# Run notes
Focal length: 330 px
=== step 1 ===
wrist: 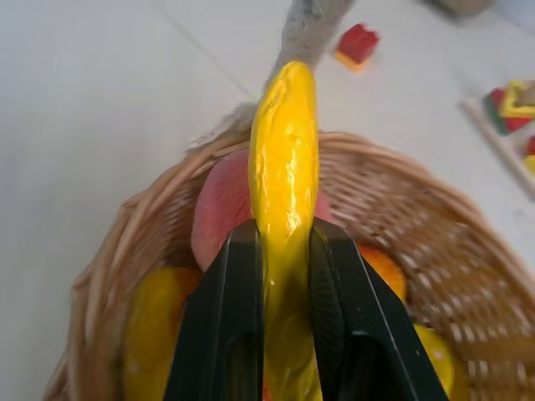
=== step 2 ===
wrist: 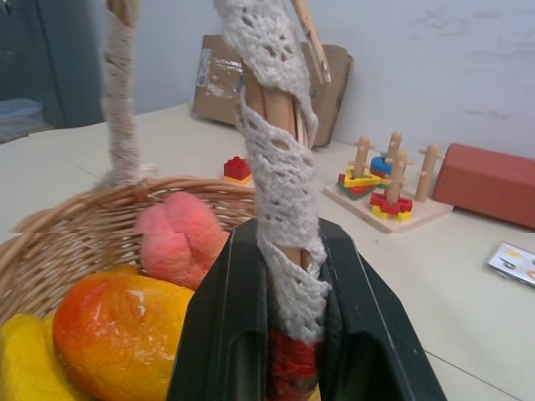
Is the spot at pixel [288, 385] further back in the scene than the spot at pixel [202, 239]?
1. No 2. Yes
1. No
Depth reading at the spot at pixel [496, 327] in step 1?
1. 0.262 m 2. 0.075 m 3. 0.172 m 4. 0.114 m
3. 0.172 m
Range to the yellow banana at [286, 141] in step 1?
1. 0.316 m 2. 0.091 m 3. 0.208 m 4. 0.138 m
2. 0.091 m
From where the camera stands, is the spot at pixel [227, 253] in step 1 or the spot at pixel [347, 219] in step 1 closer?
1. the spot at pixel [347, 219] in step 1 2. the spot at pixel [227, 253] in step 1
2. the spot at pixel [227, 253] in step 1
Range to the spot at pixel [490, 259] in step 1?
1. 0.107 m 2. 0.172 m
2. 0.172 m
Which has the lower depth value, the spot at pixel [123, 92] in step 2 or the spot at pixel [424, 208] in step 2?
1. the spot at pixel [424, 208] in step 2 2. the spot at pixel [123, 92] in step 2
2. the spot at pixel [123, 92] in step 2
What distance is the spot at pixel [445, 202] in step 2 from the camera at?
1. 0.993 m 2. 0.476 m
2. 0.476 m
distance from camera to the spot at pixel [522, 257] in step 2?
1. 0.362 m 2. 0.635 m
1. 0.362 m
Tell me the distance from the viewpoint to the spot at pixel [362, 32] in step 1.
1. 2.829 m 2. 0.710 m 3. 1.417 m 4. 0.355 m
4. 0.355 m
